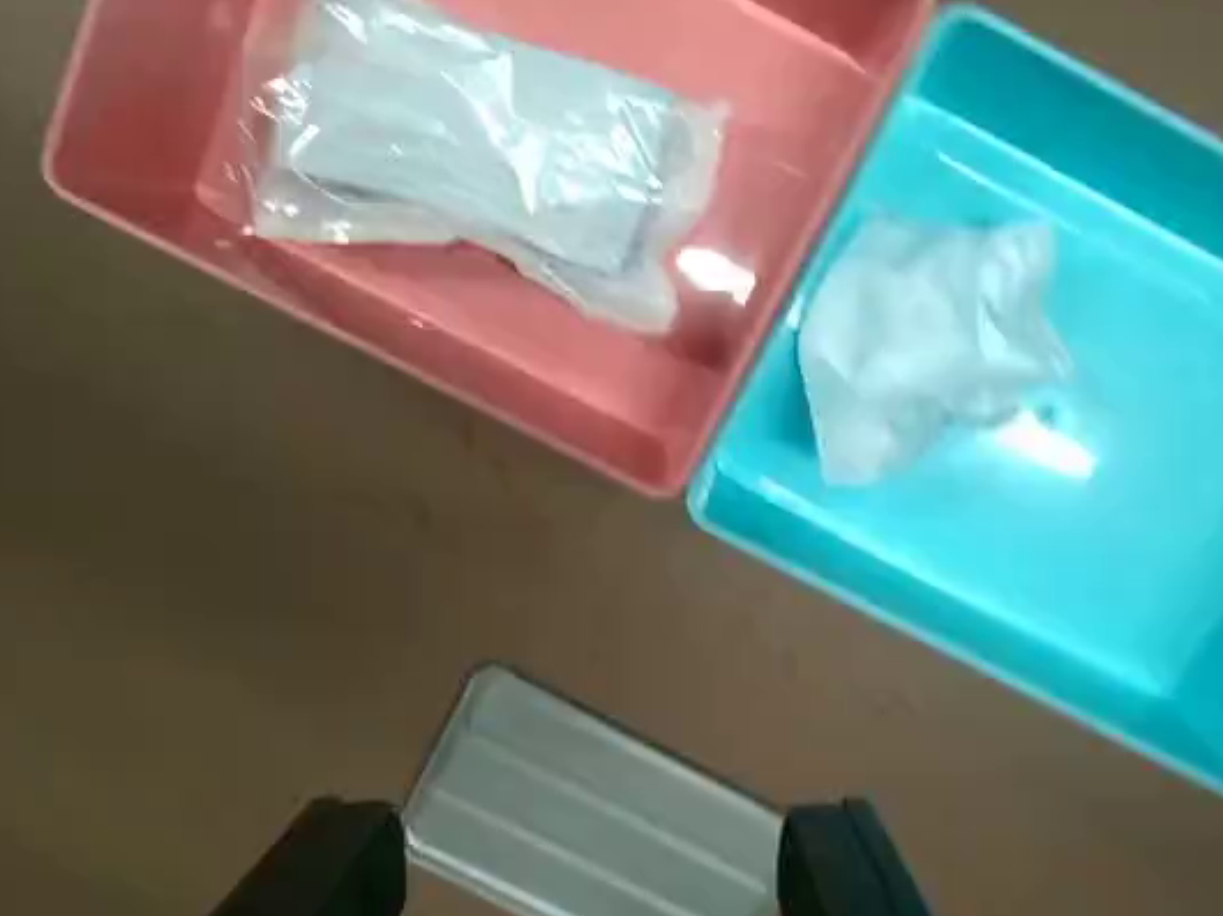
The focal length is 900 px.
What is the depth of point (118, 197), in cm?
41.3
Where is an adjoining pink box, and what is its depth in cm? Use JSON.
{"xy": [174, 151], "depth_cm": 43.4}
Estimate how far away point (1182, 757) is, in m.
0.457
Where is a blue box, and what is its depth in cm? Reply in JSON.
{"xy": [1198, 580], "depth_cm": 47.7}
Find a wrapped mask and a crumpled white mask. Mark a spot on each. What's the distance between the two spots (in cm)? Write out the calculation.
Wrapped mask: pixel (483, 151), depth ≈ 45.0 cm
Crumpled white mask: pixel (921, 349), depth ≈ 42.1 cm
Gap across the image ≈ 23.8 cm
Depth gap = 45.0 − 42.1 = 2.9 cm
Distance = √(gap across the image² + depth gap²) = √(23.8² + 2.9²) = 24.0 cm
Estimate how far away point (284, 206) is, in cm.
46.9
